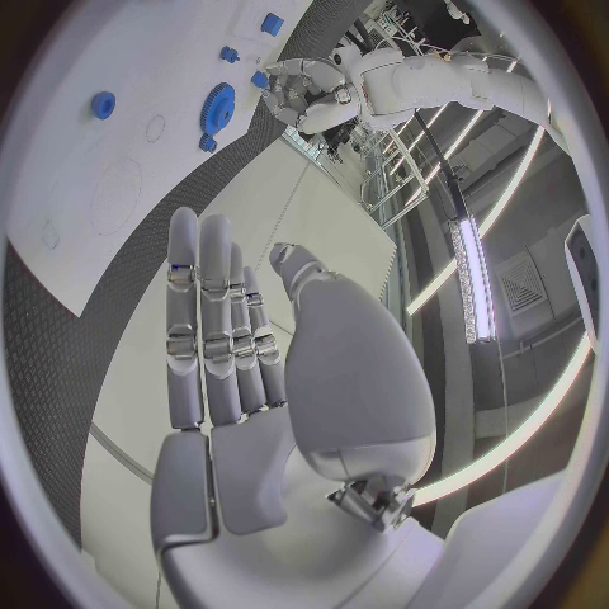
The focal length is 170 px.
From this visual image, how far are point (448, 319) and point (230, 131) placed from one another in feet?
7.983

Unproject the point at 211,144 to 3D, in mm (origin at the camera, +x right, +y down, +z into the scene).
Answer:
(-123, -182, 183)

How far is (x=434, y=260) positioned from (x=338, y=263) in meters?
1.768

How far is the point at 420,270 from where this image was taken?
6.718ft

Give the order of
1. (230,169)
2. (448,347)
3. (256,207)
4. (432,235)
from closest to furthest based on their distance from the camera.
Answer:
(230,169)
(256,207)
(448,347)
(432,235)

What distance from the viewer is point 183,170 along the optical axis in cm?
18.1

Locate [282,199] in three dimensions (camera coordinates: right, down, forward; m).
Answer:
(-0.102, -0.531, 1.009)

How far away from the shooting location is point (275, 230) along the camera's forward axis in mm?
1043

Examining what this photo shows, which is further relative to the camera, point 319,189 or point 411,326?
point 411,326

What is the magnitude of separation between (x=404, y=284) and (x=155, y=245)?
2607 mm

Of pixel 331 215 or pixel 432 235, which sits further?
pixel 432 235

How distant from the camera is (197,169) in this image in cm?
21.8

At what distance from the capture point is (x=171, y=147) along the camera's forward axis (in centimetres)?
13.3

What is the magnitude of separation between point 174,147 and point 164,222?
107mm

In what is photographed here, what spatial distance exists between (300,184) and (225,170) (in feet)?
2.613

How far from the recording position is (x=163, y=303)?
0.683m

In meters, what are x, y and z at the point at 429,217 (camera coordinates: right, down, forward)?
(2.033, -1.070, 2.046)

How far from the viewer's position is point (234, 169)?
38.1 centimetres

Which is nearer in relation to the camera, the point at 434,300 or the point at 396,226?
the point at 434,300

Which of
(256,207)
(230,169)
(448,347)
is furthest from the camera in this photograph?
(448,347)

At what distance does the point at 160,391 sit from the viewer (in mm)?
641

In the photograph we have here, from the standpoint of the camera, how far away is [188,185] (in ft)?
0.725

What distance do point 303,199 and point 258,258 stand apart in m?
0.429
